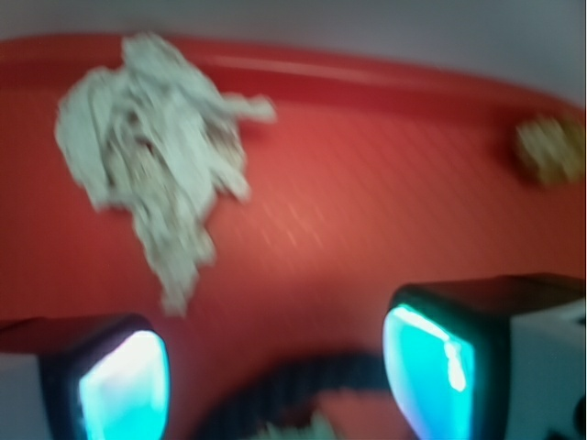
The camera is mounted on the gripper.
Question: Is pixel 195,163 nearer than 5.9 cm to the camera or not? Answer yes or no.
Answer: No.

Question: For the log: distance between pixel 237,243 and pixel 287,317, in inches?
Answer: 1.5 in or so.

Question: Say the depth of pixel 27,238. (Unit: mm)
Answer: It's 123 mm away.

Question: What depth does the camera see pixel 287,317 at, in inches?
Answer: That's 5.2 in.

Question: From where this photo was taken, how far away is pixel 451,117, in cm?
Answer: Depth: 14.5 cm.

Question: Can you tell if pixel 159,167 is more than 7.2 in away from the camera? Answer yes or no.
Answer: No.

